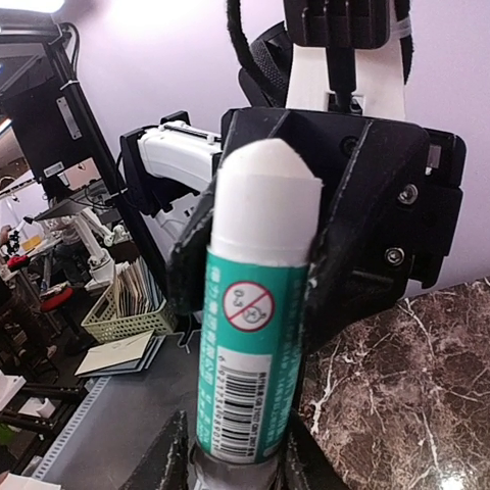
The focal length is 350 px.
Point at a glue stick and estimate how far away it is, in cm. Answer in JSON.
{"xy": [267, 196], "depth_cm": 6.2}
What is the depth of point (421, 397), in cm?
39.8
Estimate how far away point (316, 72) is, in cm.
12.9
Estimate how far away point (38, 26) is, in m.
0.48
